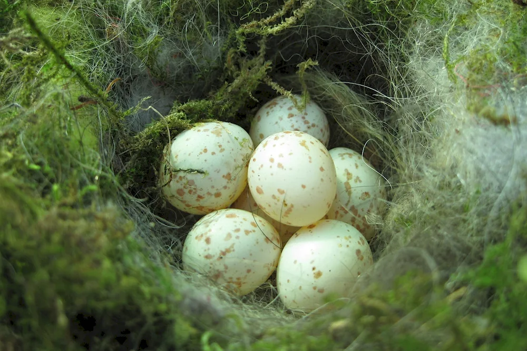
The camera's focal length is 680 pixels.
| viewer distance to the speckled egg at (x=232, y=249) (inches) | 3.8 |
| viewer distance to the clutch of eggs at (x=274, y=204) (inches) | 3.9 |
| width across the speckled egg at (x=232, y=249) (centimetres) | 1.2 |
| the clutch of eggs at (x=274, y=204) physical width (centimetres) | 3.5 |
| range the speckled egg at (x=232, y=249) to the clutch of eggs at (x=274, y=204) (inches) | 0.4 |
